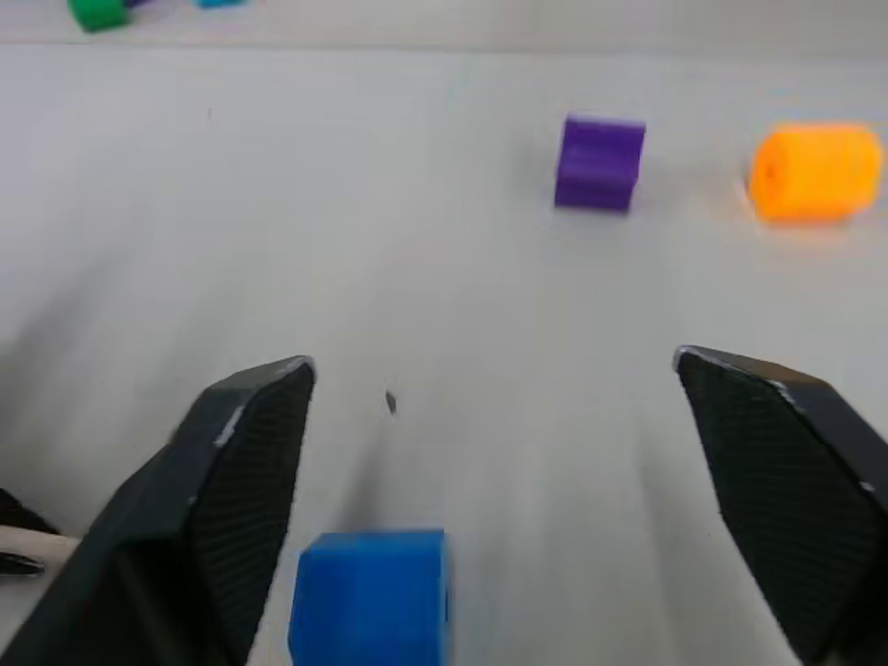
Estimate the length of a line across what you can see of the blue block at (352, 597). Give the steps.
Actual size ≈ 3.1 cm
Endpoints: (293, 597), (450, 597)
Size in pixels = 450 - 293 = 157 px
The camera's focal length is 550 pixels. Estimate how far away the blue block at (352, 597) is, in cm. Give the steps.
Distance = focal length · actual size / size in pixels = 550 · 3.1 / 157 = 10.9 cm
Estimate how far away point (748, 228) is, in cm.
19.7
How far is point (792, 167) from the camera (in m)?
0.19
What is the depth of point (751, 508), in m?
0.08
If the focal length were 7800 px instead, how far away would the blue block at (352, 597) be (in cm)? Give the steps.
Distance = focal length · actual size / size in pixels = 7800 · 3.1 / 157 = 154.0 cm
